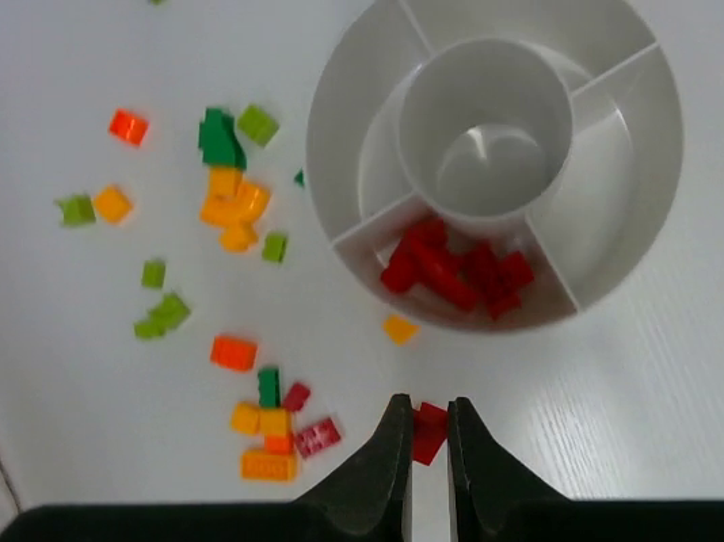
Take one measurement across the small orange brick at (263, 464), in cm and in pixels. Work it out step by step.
Physical size ≈ 3.4 cm
Edges: (241, 463), (296, 467)
Size in pixels = √((296 − 241)² + (467 − 463)²) = 55 px
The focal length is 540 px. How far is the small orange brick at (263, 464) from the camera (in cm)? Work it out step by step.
Depth = focal length × physical size / size in pixels = 540 × 3.4 / 55 = 33.4 cm
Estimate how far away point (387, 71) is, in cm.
25.1
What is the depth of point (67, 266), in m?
0.33
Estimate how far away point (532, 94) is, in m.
0.21
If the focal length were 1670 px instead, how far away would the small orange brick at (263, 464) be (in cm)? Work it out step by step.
Depth = focal length × physical size / size in pixels = 1670 × 3.4 / 55 = 103.2 cm
